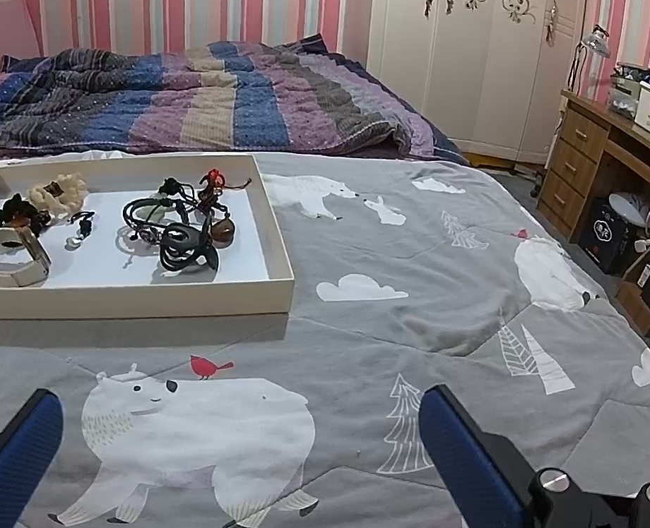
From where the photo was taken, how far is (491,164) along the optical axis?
2.87 m

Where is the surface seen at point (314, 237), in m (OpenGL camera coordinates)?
(-0.011, 0.026, -0.438)

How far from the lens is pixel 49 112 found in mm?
1303

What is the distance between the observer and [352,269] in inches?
15.92

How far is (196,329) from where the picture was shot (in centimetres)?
31.3

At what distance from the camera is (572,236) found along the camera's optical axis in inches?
85.15

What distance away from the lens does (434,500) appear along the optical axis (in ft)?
0.76

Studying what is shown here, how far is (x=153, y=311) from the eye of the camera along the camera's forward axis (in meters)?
0.31

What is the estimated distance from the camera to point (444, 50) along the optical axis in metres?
2.36

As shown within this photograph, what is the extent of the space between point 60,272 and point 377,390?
0.28 meters

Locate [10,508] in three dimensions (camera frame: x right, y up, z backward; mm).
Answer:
(-57, -48, -57)

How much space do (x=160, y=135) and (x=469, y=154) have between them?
7.346 ft

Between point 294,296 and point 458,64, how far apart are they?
2569 mm

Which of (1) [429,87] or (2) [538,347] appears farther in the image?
(1) [429,87]

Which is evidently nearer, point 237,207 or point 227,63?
point 237,207

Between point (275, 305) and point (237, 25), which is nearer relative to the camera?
point (275, 305)

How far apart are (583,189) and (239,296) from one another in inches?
90.72
